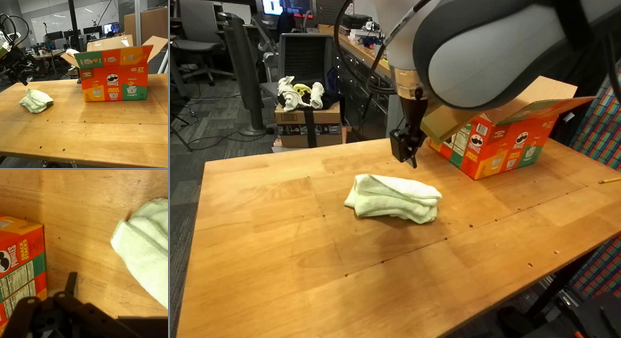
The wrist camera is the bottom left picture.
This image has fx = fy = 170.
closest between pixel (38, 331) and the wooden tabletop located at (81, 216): pixel (38, 331)
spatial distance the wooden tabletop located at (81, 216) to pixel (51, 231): 83 millimetres
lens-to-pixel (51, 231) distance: 371 millimetres
